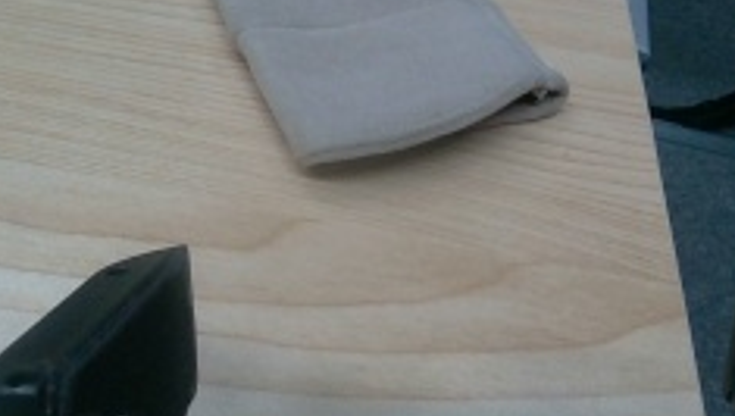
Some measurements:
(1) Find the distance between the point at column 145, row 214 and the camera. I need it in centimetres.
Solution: Approx. 15.9 cm
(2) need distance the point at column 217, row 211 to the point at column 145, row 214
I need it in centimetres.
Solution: Approx. 1.6 cm
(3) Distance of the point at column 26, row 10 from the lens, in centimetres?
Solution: Approx. 21.2 cm
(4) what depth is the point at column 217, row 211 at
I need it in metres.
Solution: Approx. 0.162 m
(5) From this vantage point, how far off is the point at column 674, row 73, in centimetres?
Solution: Approx. 141.7 cm
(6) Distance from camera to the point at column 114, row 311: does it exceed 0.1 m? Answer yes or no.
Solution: No
